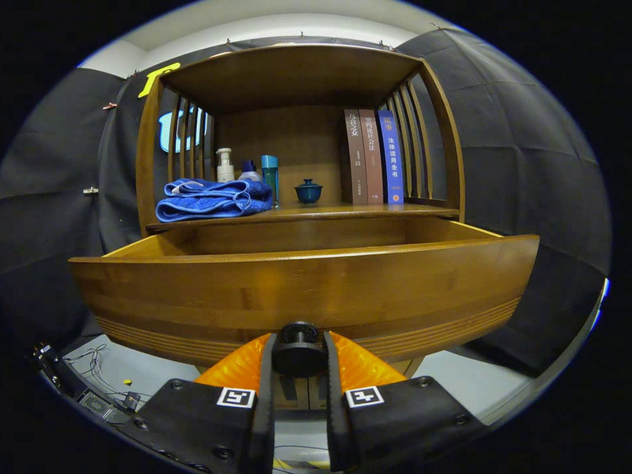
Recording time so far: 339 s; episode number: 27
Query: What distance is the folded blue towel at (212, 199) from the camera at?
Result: 0.302 m
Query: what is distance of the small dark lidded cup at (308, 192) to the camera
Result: 0.520 m
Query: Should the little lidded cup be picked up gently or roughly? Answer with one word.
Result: Gently
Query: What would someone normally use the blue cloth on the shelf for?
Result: It looks like a towel, which is normally used for drying or wiping things.
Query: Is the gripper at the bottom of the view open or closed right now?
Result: The gripper looks closed around the dark round knob in front of the drawer.
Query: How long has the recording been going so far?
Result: The recording has been going for 339 seconds.
